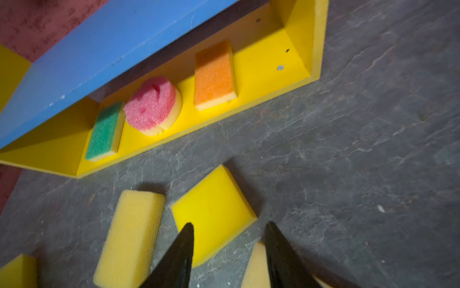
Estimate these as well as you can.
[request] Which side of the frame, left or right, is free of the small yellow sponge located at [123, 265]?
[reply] right
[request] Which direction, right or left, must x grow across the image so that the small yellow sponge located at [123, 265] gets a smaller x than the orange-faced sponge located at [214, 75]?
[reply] right
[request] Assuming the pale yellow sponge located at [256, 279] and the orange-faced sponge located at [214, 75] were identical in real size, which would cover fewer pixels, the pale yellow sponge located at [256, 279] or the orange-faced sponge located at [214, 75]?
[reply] the orange-faced sponge
